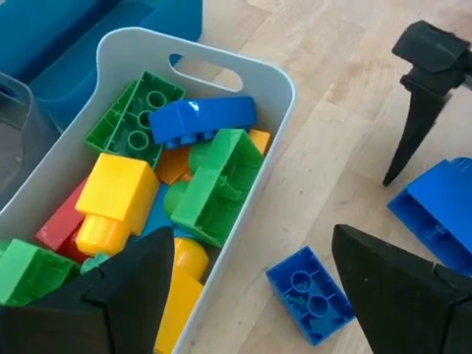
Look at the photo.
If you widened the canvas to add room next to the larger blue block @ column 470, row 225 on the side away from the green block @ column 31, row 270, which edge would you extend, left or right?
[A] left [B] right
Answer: [B]
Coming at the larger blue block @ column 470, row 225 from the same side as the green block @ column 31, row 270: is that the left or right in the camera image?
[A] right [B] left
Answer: [B]
